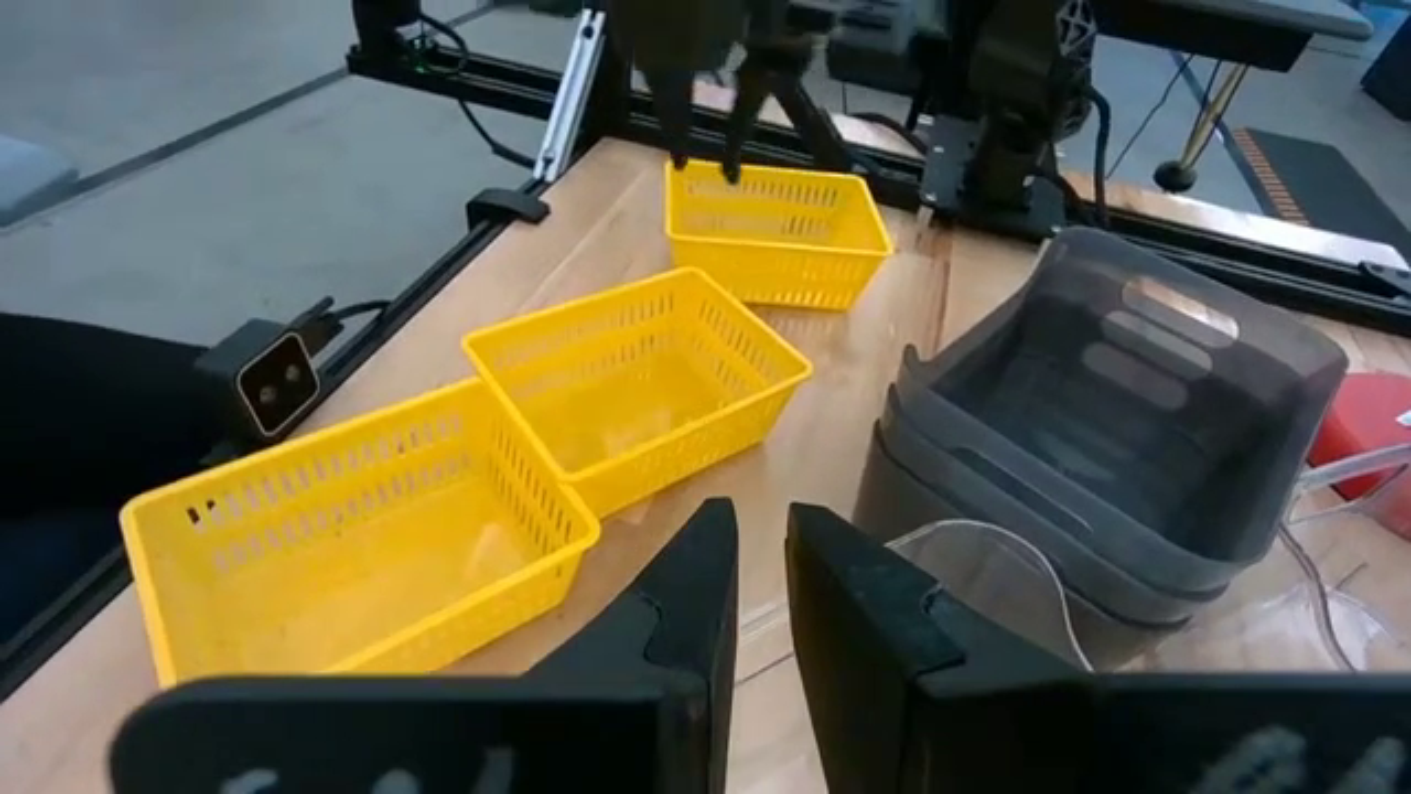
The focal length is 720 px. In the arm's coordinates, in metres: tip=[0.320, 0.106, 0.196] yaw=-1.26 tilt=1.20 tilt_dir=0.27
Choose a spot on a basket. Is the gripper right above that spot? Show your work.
Basket: at (356, 552)
Going straight down, the gripper lands: below the image
Gap right in the image ≈ -0.151 m
Gap up in the image ≈ 0.132 m
Image right, in the arm's axes = (cos(yaw), sin(yaw)) = (cos(-1.26), sin(-1.26)) = (0.306, -0.952)
Image up, in the arm's axes = (-sin(yaw), cos(yaw)) = (0.952, 0.306)
Move = gap right × image right + gap up × image up = -0.151 × (0.306, -0.952) + 0.132 × (0.952, 0.306) = (0.079, 0.184) m
New position = tip + move = (0.320, 0.106) + (0.079, 0.184) = (0.399, 0.290) m
Length of the move = √(0.079² + 0.184²) = 0.200 m
Lined up (within 0.02 m)? 0.200 ≥ 0.02, so no
